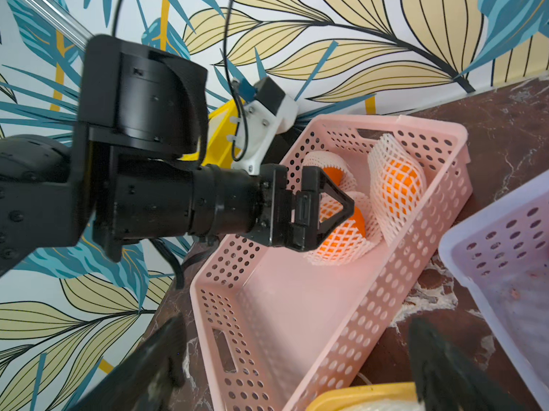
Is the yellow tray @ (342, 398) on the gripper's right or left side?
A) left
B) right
B
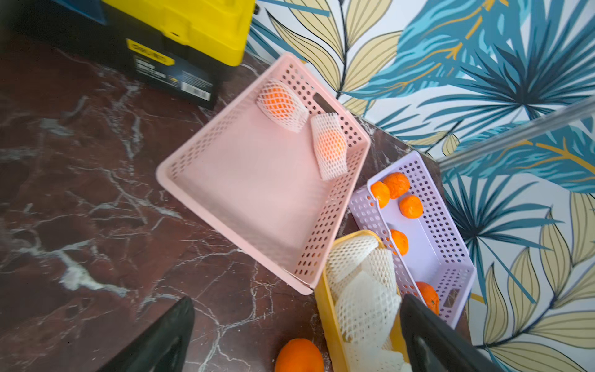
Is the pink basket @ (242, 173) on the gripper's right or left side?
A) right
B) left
B
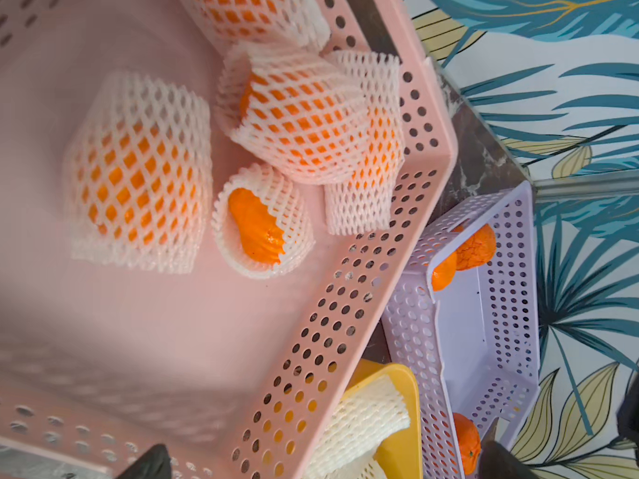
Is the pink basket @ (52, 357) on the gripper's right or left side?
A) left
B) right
A
